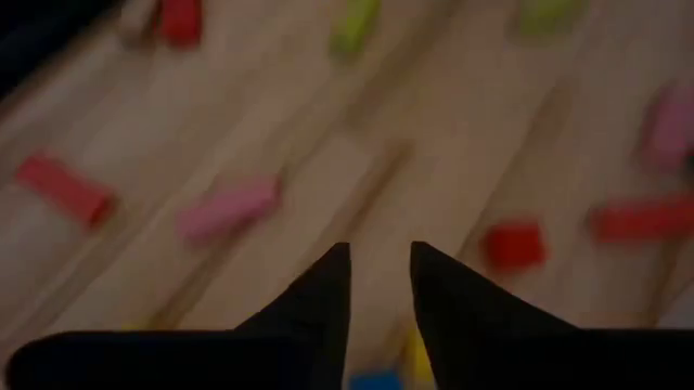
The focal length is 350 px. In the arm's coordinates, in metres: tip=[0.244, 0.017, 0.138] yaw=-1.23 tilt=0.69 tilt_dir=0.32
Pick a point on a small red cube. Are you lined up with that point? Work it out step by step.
Small red cube: at (513, 245)
Going straight down, the gripper lands at: (360, 295)
Error right in the image ≈ 0.101 m
Error up in the image ≈ 0.030 m
Image right, in the arm's axes = (cos(yaw), sin(yaw)) = (cos(-1.23), sin(-1.23)) = (0.334, -0.942)
Image up, in the arm's axes = (-sin(yaw), cos(yaw)) = (0.942, 0.334)
Move = error right × image right + error up × image up = 0.101 × (0.334, -0.942) + 0.030 × (0.942, 0.334) = (0.062, -0.085) m
New position = tip + move = (0.244, 0.017) + (0.062, -0.085) = (0.306, -0.068) m
Length of the move = √(0.062² + (-0.085)²) = 0.105 m
Lined up (within 0.02 m)? 0.105 ≥ 0.02, so no
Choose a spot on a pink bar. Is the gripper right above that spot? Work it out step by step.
Pink bar: at (229, 209)
Going straight down, the gripper lands at: (360, 295)
Error right in the image ≈ -0.096 m
Error up in the image ≈ 0.059 m
Image right, in the arm's axes = (cos(yaw), sin(yaw)) = (cos(-1.23), sin(-1.23)) = (0.334, -0.942)
Image up, in the arm's axes = (-sin(yaw), cos(yaw)) = (0.942, 0.334)
Move = error right × image right + error up × image up = -0.096 × (0.334, -0.942) + 0.059 × (0.942, 0.334) = (0.024, 0.110) m
New position = tip + move = (0.244, 0.017) + (0.024, 0.110) = (0.268, 0.127) m
Length of the move = √(0.024² + 0.110²) = 0.113 m
Lined up (within 0.02 m)? 0.113 ≥ 0.02, so no
